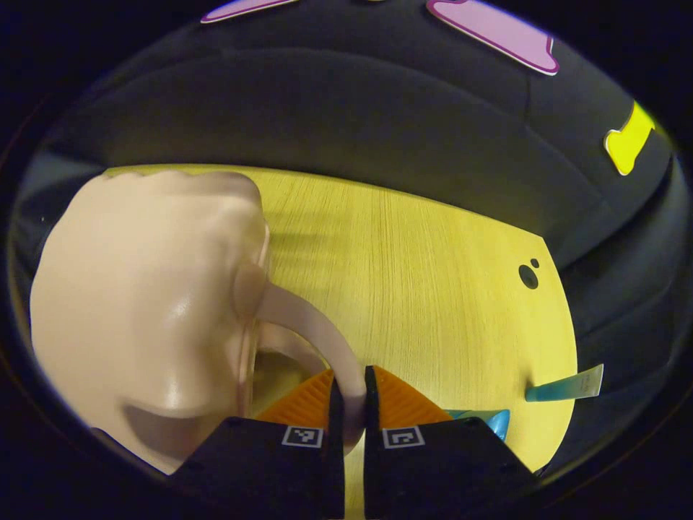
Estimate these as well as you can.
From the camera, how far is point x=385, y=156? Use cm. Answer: 29.0 centimeters.
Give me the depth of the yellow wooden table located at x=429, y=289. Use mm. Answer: 293 millimeters.
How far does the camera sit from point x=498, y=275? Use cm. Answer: 32.9 centimeters.
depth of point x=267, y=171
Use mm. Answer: 363 millimeters.
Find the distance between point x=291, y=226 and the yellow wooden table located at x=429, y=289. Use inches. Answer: 8.1 inches.
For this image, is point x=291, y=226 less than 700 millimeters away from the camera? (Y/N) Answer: Y.
